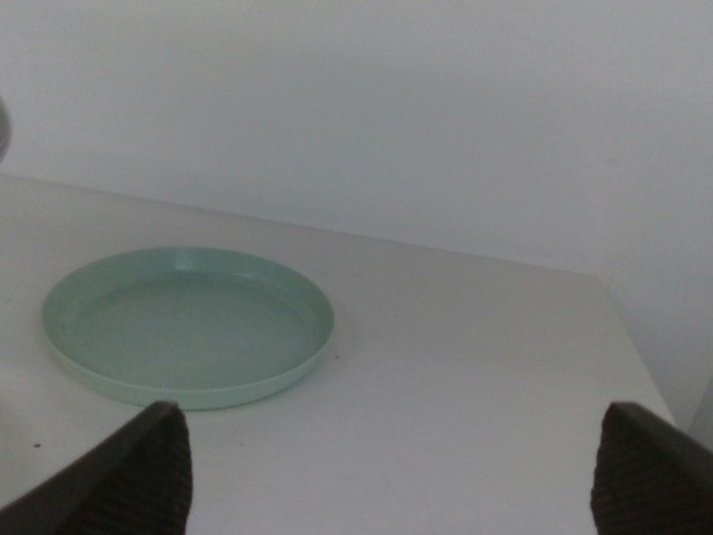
Would you say the pale mint green bowl located at 192,326 is less than 800mm from the gripper's fingertips? Write 1 for yes and 0 for no.

1

